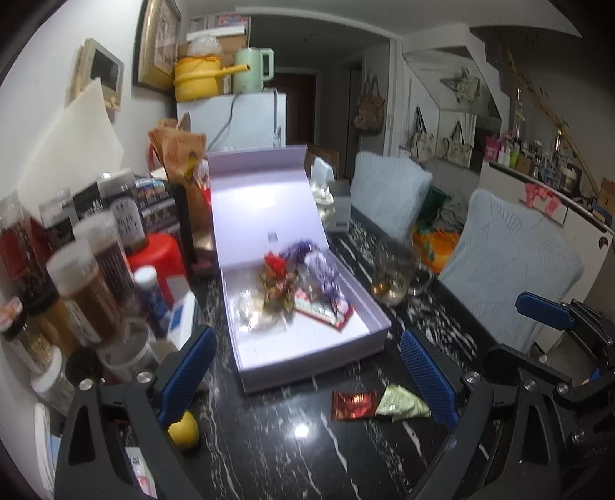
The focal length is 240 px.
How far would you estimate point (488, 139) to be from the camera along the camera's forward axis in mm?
1220

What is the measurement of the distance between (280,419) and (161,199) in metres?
0.406

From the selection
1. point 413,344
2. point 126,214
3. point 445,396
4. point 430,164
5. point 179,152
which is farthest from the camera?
point 430,164

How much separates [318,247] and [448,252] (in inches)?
54.17

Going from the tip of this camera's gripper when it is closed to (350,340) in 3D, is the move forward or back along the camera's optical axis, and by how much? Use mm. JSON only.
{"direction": "forward", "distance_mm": 169}

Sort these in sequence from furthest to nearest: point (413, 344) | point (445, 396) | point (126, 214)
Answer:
point (126, 214)
point (413, 344)
point (445, 396)

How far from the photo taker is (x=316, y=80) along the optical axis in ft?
10.126

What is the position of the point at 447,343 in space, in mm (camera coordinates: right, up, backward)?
(253, -149, -350)

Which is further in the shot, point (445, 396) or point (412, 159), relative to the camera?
point (412, 159)

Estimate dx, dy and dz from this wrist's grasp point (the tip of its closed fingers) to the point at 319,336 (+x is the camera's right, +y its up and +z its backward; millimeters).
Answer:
(21, -89, -240)

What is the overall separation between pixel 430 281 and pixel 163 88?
1.204 m

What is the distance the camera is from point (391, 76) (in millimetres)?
1500

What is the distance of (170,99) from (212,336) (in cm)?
132.8

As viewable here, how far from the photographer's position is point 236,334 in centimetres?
36.4

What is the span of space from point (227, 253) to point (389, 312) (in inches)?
12.87

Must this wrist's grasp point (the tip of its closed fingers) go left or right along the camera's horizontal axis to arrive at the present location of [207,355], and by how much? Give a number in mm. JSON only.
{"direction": "left", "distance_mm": 47}

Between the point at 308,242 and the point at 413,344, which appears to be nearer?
the point at 413,344

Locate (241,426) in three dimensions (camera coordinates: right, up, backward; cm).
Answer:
(-8.2, -21.1, -23.7)

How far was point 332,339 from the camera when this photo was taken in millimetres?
365

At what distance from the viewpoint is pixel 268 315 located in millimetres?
386

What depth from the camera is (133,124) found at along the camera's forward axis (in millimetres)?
528

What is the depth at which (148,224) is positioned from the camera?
350 mm

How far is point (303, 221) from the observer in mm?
494

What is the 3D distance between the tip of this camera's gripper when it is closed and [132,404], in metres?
0.099

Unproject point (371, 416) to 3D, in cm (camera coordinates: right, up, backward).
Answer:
(8.6, -20.6, -25.3)

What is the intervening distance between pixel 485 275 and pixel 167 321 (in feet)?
2.587
